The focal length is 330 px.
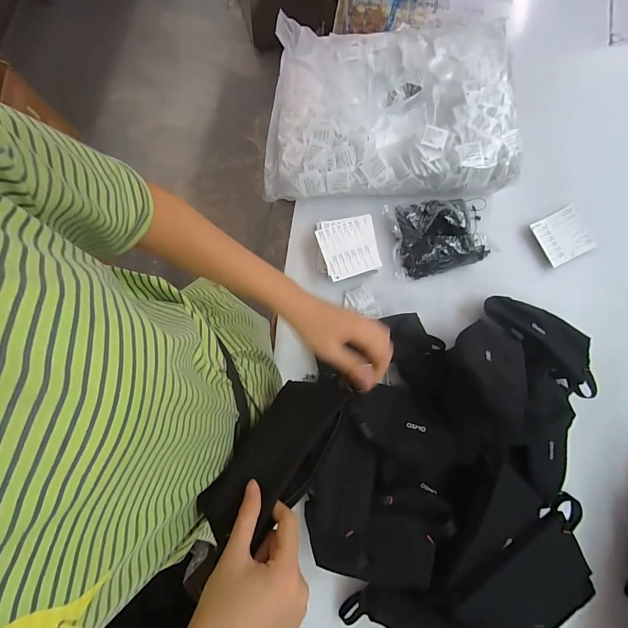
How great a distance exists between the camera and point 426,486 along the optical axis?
0.48 m

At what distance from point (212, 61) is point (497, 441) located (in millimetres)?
2199

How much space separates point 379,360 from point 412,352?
0.25 metres

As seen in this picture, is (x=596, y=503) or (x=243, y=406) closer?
(x=243, y=406)

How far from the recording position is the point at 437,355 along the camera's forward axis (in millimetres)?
567

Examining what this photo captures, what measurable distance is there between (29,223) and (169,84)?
6.924 ft

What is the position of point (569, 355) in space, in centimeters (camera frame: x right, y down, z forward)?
(42.2, 6.8, 54.8)

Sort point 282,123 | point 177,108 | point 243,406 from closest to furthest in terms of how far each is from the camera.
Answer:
point 243,406 < point 282,123 < point 177,108

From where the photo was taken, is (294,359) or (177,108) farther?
(177,108)

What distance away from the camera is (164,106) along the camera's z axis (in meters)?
1.79

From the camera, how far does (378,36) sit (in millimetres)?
645

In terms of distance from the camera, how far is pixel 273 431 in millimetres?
363

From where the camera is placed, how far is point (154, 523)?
0.25 metres

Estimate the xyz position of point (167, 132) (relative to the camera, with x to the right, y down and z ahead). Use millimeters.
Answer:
(-761, -943, 1719)

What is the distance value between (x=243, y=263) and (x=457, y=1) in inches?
34.08

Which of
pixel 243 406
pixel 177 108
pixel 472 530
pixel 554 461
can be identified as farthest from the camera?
pixel 177 108

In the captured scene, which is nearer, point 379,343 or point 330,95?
point 379,343

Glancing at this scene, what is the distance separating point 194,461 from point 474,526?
0.39m

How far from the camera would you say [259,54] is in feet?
5.51

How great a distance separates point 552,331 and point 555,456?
200 millimetres

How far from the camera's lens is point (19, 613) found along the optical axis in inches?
6.50

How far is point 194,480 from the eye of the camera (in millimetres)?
288

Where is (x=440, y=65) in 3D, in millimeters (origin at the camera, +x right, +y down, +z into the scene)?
(231, -456, 608)
